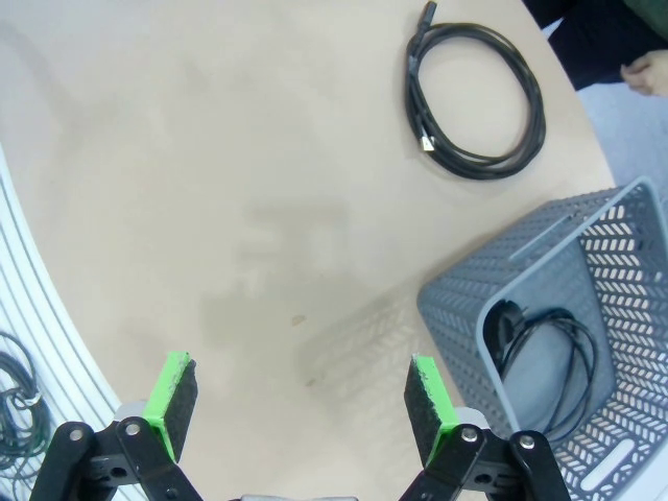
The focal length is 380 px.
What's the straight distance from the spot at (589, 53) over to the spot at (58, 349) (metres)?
roughly 0.937 metres
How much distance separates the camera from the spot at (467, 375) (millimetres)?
Roughly 278 millimetres.
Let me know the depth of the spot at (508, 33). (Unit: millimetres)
Around 340 millimetres.
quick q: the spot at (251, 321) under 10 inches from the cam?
No
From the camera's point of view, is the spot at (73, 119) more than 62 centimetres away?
No
